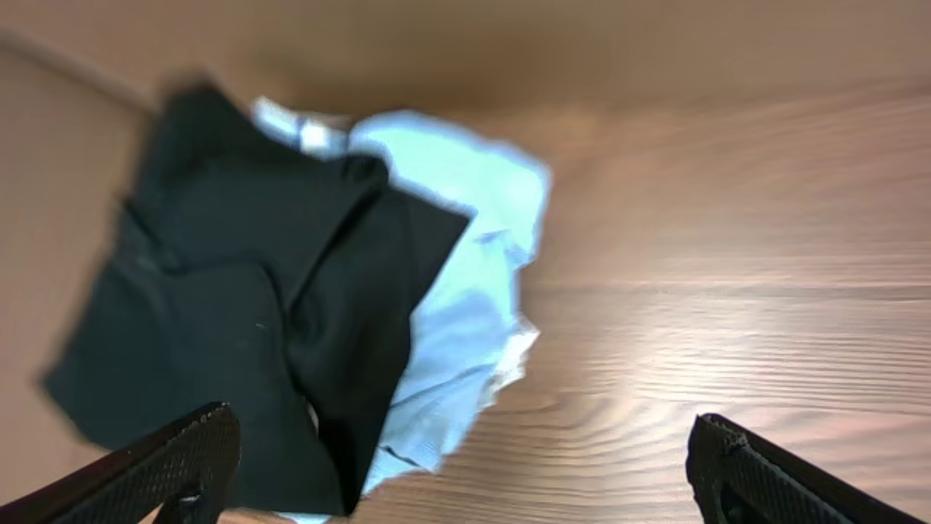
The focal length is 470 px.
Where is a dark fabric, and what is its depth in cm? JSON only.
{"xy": [272, 267], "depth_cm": 20.7}
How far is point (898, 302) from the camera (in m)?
0.35
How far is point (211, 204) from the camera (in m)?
0.21
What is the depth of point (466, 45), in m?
0.34
